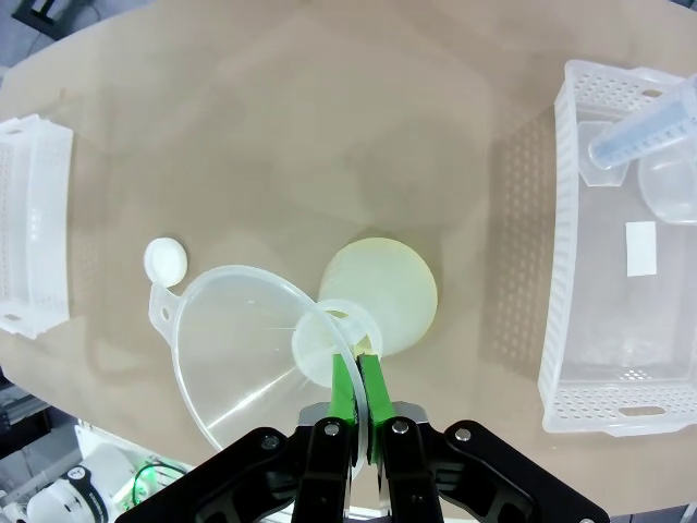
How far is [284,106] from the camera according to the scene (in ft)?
1.171

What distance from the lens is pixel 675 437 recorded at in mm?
305

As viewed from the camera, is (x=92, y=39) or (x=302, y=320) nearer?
(x=302, y=320)

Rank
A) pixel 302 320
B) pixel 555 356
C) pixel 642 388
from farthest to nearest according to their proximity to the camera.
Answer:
1. pixel 642 388
2. pixel 555 356
3. pixel 302 320

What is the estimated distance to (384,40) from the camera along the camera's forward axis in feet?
1.081

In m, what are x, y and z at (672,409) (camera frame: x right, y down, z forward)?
(0.292, 0.127, 0.259)

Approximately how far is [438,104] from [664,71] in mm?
251

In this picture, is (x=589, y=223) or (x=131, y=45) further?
(x=131, y=45)

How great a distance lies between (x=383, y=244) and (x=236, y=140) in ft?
0.596

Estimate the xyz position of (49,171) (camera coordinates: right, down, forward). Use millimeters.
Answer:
(-393, -128, 396)

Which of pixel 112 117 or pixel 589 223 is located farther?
pixel 112 117

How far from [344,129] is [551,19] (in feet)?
0.771

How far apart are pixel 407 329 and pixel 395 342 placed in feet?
0.050

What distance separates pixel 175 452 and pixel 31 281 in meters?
0.292

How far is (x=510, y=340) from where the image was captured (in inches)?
13.37

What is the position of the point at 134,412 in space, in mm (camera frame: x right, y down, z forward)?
(-291, 190, 451)

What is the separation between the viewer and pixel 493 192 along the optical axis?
328 mm

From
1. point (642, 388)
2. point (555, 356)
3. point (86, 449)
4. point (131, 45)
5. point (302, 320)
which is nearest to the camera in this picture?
point (302, 320)

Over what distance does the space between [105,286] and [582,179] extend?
54.4 cm

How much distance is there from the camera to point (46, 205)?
0.401 m

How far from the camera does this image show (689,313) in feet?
0.964

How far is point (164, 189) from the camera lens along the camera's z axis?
39.7cm

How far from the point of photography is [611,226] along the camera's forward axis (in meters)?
0.307
